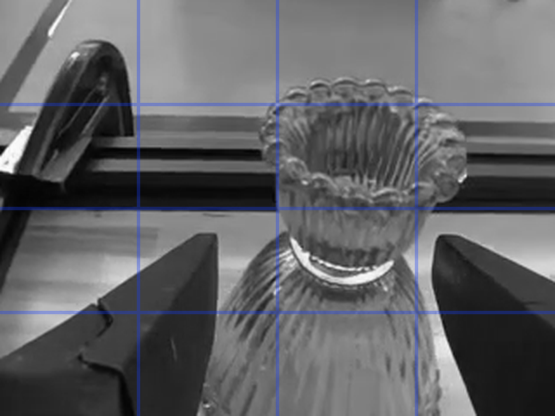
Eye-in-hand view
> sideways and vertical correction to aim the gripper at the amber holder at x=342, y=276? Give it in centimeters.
right by 0.3 cm and down by 0.5 cm
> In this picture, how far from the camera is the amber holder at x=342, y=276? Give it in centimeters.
11.2 cm
